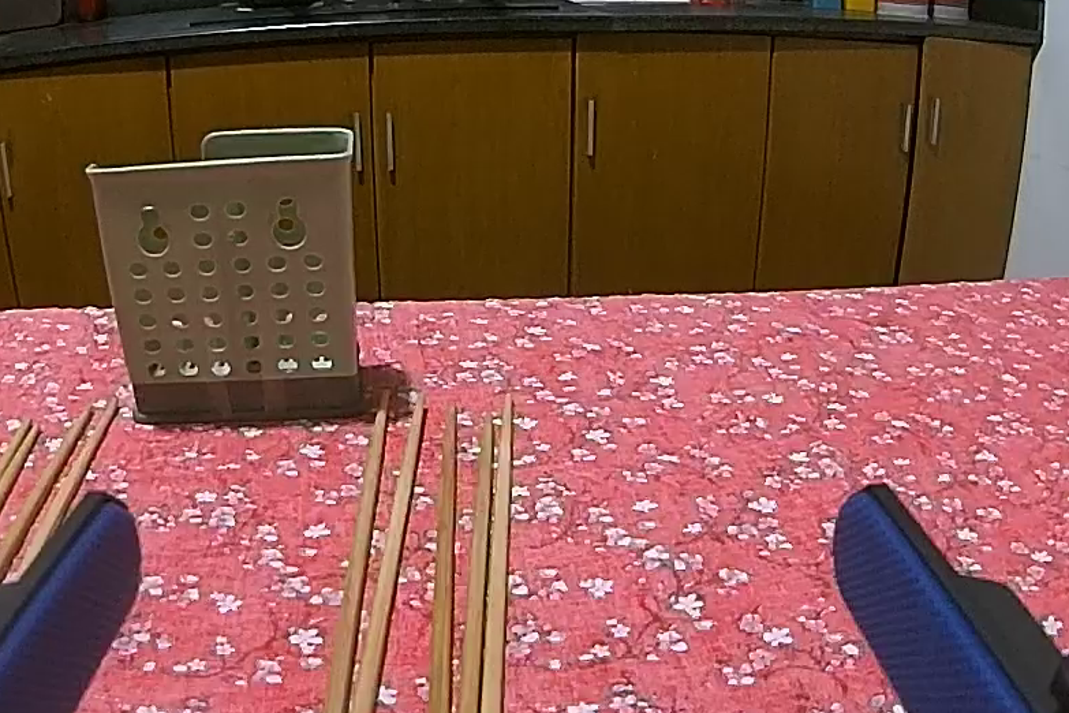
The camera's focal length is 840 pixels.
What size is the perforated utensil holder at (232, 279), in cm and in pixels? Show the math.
Physical size ≈ 15.7 cm
Opposite edges: (219, 131), (231, 420)
Size in the image = sqrt((231 - 219)^2 + (420 - 131)^2) = 289 px
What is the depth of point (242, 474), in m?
0.384
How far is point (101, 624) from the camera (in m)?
0.095
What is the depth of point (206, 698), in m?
0.252
